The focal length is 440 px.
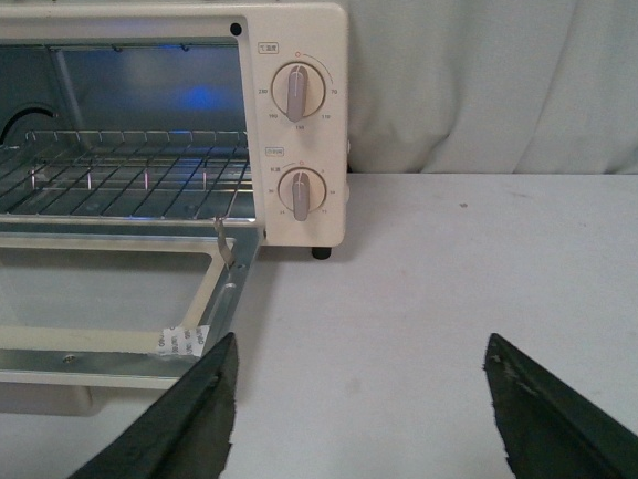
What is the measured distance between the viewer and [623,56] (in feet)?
1.53

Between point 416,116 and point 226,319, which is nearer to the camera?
point 226,319

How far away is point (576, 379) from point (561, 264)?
0.14 m

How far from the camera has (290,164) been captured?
12.65 inches

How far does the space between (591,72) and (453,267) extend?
0.29m

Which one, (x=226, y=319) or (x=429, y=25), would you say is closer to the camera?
(x=226, y=319)

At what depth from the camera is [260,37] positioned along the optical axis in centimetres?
28.0

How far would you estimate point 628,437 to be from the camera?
0.07 m

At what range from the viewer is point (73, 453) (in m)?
0.23

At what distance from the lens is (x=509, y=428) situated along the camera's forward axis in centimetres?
8.7

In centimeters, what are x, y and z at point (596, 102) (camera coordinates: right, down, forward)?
(31.5, -15.6, 49.8)

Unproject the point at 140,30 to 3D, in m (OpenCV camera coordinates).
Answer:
(-0.113, -0.133, 0.280)

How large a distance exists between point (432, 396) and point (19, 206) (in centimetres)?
40.2

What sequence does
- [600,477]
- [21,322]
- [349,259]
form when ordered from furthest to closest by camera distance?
[349,259] → [21,322] → [600,477]

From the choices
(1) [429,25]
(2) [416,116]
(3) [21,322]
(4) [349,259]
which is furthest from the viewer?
(2) [416,116]

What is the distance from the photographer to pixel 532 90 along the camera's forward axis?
1.595ft

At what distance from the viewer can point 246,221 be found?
35.2 centimetres

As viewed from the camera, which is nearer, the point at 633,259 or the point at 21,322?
the point at 21,322

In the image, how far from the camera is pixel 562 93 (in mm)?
492

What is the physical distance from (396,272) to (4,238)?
32.7 centimetres

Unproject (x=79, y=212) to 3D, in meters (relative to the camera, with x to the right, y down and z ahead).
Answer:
(-0.231, -0.026, 0.422)

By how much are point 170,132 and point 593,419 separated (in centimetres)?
51.3

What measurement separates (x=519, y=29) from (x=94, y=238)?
452mm
